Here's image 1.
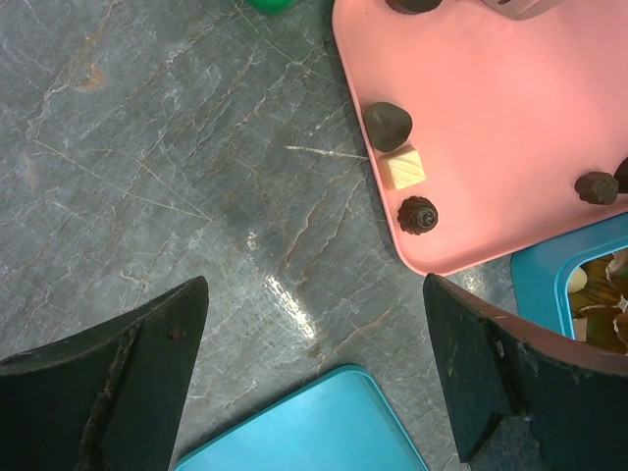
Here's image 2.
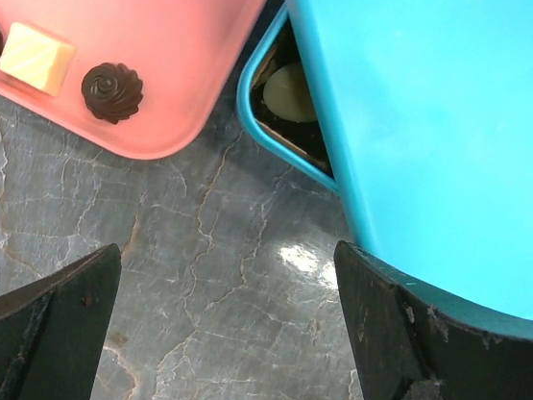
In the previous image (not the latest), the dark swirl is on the right.
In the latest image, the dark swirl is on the left.
